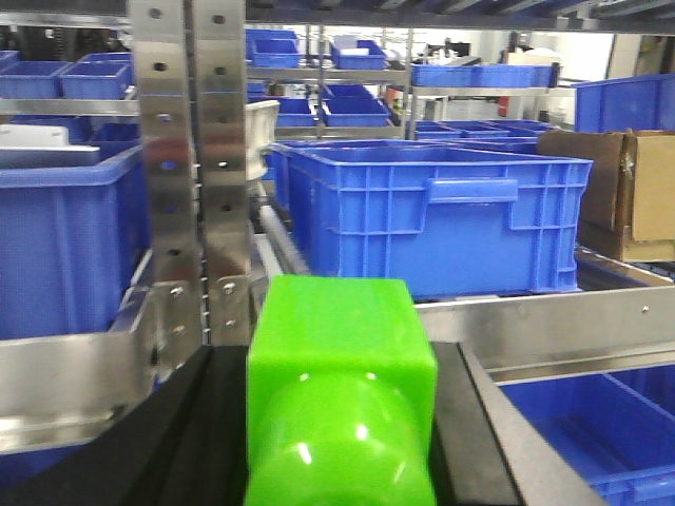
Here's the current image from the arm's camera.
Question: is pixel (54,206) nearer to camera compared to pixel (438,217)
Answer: Yes.

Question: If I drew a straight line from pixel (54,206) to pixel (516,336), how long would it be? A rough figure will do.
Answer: My estimate is 18in.

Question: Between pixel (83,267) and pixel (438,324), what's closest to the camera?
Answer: The closer one is pixel (83,267).

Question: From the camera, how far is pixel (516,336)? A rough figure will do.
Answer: About 22in from the camera.

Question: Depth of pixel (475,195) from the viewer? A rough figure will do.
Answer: Somewhere near 22in.

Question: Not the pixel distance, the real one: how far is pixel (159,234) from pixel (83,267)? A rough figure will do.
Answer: About 3in, straight-line.

